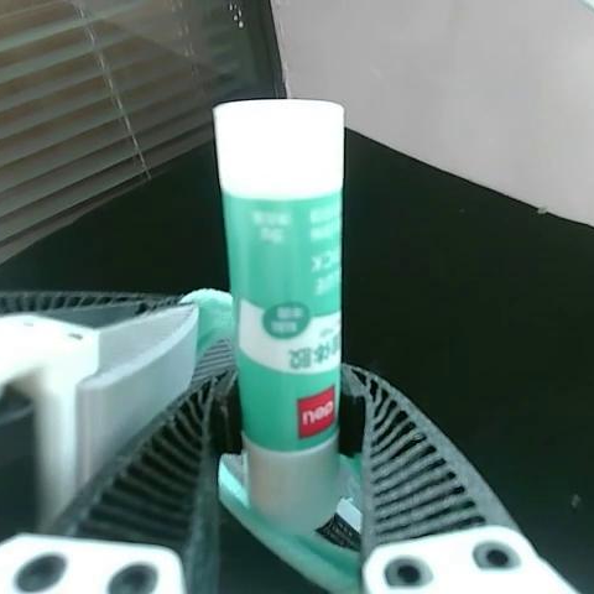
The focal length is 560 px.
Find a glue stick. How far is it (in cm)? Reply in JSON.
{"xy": [285, 285], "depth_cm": 10.5}
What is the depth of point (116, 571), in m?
0.072
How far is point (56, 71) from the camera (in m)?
0.513
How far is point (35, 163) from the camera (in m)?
0.545
